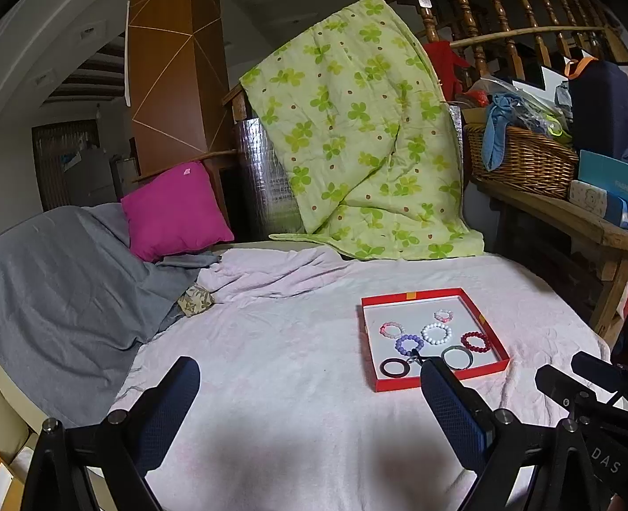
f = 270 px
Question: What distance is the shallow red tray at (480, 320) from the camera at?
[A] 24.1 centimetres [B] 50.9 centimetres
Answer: [B] 50.9 centimetres

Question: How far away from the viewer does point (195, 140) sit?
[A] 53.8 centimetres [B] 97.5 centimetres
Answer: [B] 97.5 centimetres

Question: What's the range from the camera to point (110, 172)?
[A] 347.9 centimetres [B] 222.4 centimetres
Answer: [A] 347.9 centimetres

